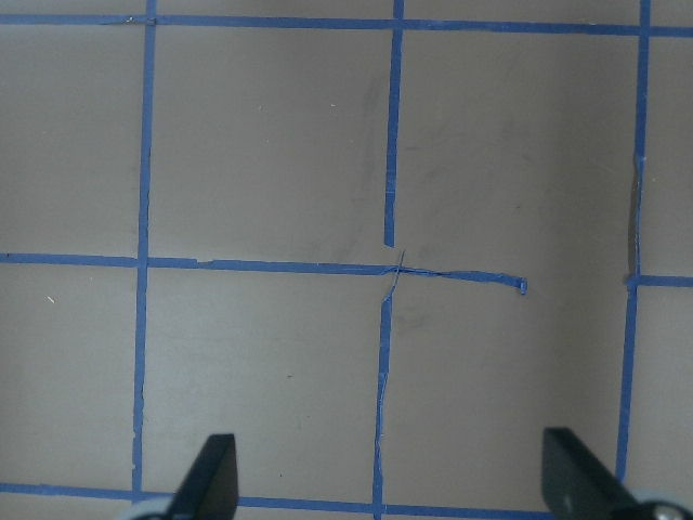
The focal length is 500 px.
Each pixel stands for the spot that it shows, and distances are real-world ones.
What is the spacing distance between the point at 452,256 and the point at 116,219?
1.090ft

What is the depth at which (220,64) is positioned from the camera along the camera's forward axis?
487 millimetres

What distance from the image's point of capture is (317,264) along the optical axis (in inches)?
19.41

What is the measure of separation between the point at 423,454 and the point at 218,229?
11.87 inches

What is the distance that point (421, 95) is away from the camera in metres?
0.482

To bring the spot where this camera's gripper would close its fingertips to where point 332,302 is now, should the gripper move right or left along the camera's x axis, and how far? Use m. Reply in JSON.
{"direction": "left", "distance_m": 0.027}

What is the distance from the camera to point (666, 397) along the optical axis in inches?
19.16

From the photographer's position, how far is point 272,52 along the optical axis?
1.589ft

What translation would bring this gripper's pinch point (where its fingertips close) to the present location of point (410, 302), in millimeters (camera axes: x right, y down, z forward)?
(49, -18, 331)

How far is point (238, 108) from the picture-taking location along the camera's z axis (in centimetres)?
48.8

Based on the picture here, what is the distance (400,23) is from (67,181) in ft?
1.180

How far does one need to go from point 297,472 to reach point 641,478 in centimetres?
33.9

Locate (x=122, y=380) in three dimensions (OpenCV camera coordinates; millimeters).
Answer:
(-226, 120, 505)

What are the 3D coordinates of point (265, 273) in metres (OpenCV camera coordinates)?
(-0.081, 0.012, 0.495)

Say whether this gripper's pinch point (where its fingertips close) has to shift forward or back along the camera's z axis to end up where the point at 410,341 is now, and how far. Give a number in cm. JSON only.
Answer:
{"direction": "forward", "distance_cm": 33.3}

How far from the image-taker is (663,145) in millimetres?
476

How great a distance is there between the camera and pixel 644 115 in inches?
18.71

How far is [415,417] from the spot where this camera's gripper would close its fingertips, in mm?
354

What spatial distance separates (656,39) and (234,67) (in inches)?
15.83

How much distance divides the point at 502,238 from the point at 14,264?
0.485 meters

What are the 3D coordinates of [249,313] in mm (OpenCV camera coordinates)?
(-97, 51, 497)

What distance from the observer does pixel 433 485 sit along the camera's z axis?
0.499 metres
